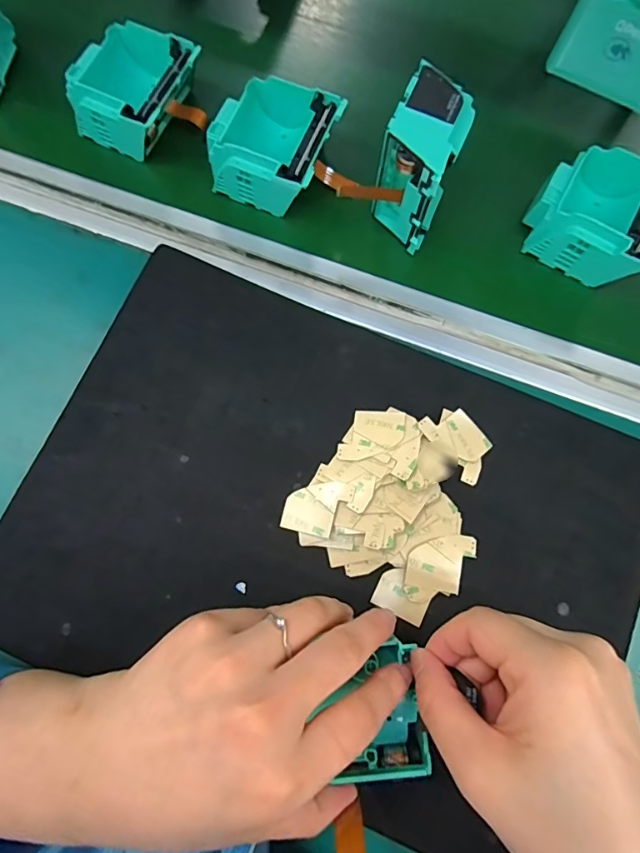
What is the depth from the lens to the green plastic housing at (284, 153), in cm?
32.0
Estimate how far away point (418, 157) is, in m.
0.274
